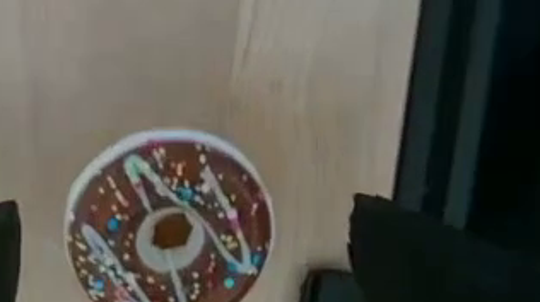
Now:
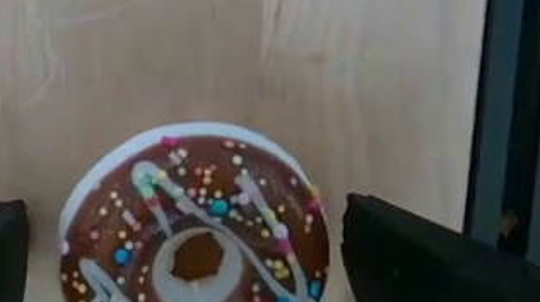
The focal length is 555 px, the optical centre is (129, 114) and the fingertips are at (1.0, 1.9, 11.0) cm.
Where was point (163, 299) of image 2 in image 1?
[142, 259]
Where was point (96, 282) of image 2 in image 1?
[93, 242]
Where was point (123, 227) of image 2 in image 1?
[115, 203]
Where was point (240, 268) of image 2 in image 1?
[202, 240]
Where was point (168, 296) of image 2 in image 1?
[146, 257]
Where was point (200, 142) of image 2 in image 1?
[176, 144]
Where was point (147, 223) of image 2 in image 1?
[133, 202]
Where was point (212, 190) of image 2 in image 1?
[182, 180]
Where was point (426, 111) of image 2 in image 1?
[361, 128]
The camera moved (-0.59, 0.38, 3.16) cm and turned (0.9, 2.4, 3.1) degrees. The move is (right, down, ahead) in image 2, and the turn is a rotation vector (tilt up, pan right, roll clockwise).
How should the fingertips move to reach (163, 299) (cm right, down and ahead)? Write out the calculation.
In image 1: (142, 259)
Lens distortion: small
Corrected for the turn = (142, 259) rotated by (-0.9, -2.4, -3.1) degrees = (127, 268)
Shift in x = 127 - 163 = -36 px
Pixels from centre = 127 - 129 = -2 px
Depth = (focal length * move right - pixels from centre * move ahead) / shift = (555 * (-0.59) - (-2) * 3.16) / (-36) = (-327.45 - (-6.32)) / (-36) = -321.13 / (-36) = 8.9 cm
Right of the camera = (x - centre x) * depth / focal length = (163 - 129) * 8.9 / 555 = 0.5 cm
Down from the camera = (y - centre y) * depth / focal length = (299 - 114) * 8.9 / 555 = 3.0 cm
Offset = (right, down, depth) - fingertips = (0.5, 3.0, 8.9) - (1.0, 1.9, 11.0) = (-0.5, 1.1, -2.1) cm
Is that point where the fingertips would close? yes
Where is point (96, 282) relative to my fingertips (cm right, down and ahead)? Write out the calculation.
In image 1: (93, 242)
Lens distortion: small
Corrected for the turn = (93, 242) rotated by (-0.9, -2.4, -3.1) degrees = (77, 254)
Shift in y = 254 - 282 = -28 px
Pixels from centre = 254 - 114 = 140 px
Depth = (focal length * move down - pixels from centre * move ahead) / shift = (555 * 0.38 - 140 * 3.16) / (-28) = (210.9 - 442.4) / (-28) = -231.5 / (-28) = 8.3 cm
Right of the camera = (x - centre x) * depth / focal length = (96 - 129) * 8.3 / 555 = -0.5 cm
Down from the camera = (y - centre y) * depth / focal length = (282 - 114) * 8.3 / 555 = 2.5 cm
Offset = (right, down, depth) - fingertips = (-0.5, 2.5, 8.3) - (1.0, 1.9, 11.0) = (-1.5, 0.6, -2.7) cm
Is that point where the fingertips would close? maybe
